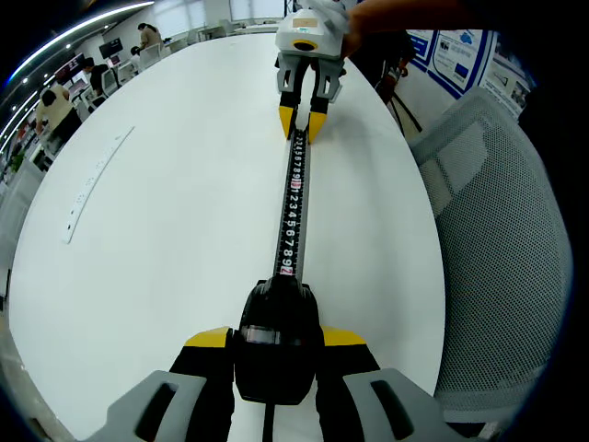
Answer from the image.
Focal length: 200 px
how far away is the numbered blade at 293,207 from the camera in this shot
I need it in millimetres.
207
Need the farther of the spot at pixel 129,264 and the black tape measure case at 277,340 from the camera.
spot at pixel 129,264
Tell me the distance from the camera to the spot at pixel 254,252. I need it in millimetres.
193
Please report the distance between the lens and the spot at pixel 179,308. I need it in millimetres.
168
What is the depth value of the spot at pixel 373,270? I need it in millimetres.
186
